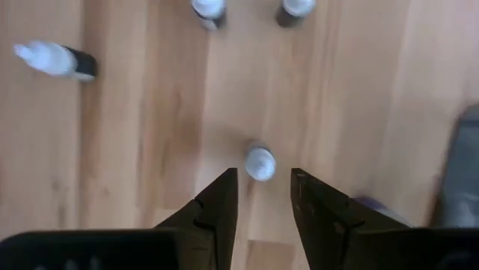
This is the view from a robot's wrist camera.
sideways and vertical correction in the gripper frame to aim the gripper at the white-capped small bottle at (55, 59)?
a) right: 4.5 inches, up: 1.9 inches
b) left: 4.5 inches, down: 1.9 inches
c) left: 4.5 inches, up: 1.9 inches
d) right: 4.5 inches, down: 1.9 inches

c

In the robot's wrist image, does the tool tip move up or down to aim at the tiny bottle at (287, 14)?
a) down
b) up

b

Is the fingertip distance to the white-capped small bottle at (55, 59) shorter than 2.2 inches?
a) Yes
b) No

b

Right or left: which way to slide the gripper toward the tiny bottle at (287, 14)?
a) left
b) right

b

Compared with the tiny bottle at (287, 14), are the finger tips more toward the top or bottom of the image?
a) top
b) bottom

b

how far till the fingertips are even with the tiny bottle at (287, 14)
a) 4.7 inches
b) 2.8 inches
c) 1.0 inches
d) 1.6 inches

b

